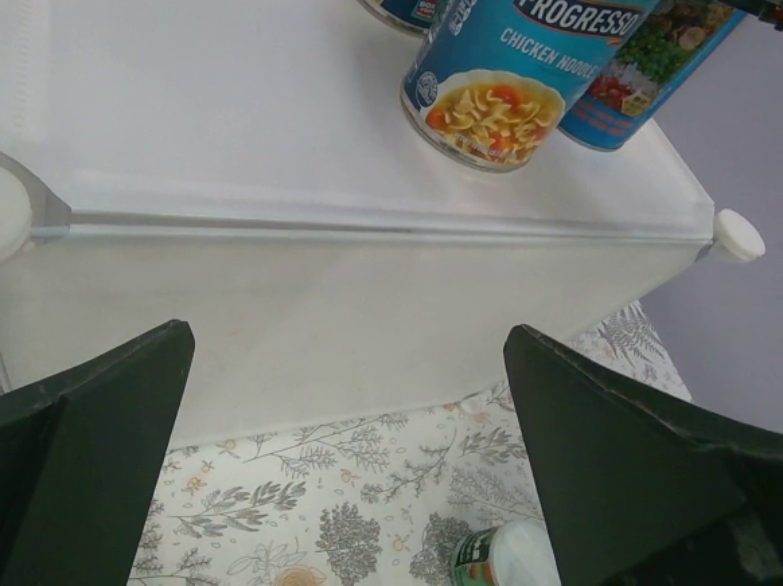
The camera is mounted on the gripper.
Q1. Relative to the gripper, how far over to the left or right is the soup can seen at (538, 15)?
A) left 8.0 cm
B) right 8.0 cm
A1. B

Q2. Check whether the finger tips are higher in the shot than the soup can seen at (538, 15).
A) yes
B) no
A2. B

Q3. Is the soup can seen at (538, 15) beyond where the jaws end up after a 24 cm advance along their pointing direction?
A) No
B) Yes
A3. A

